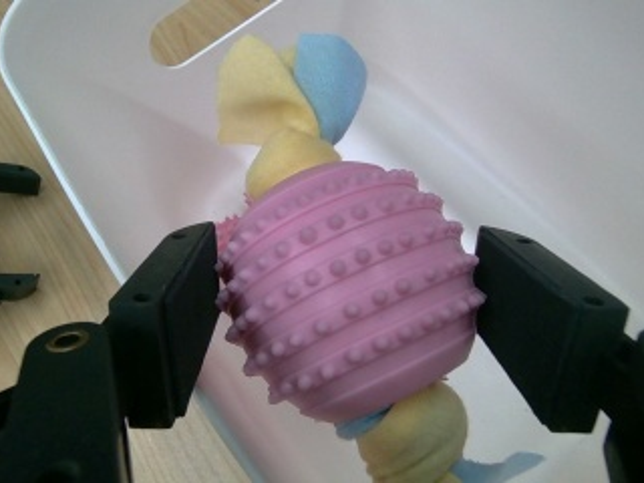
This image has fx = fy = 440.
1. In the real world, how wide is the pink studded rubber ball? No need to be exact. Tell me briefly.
Probably around 5 centimetres.
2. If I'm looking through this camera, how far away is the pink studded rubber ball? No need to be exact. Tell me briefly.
About 8 centimetres from the camera.
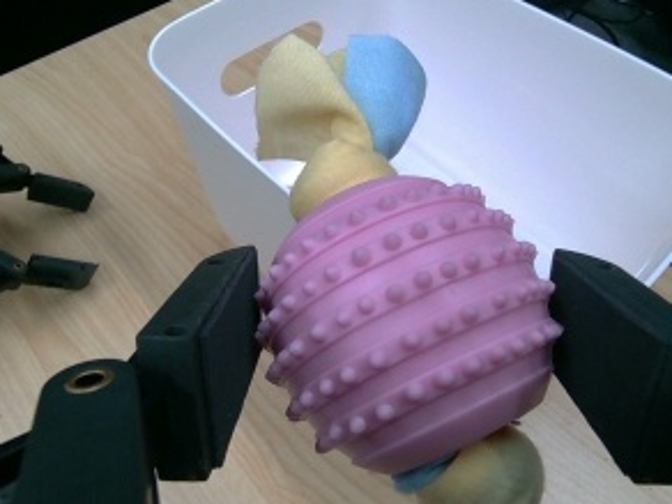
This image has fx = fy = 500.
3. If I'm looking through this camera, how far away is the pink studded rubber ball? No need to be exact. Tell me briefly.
About 8 centimetres from the camera.
